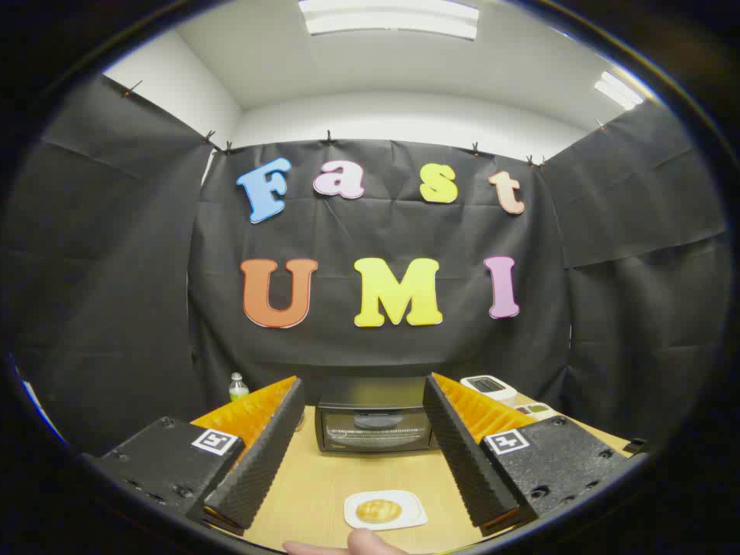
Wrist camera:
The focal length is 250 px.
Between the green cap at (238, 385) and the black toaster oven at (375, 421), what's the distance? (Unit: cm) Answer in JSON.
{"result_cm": 39.4}
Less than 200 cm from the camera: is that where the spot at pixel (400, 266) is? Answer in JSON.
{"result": true}
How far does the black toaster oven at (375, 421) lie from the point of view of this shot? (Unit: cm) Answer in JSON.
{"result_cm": 45.2}
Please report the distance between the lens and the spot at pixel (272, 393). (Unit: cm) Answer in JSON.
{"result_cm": 11.4}
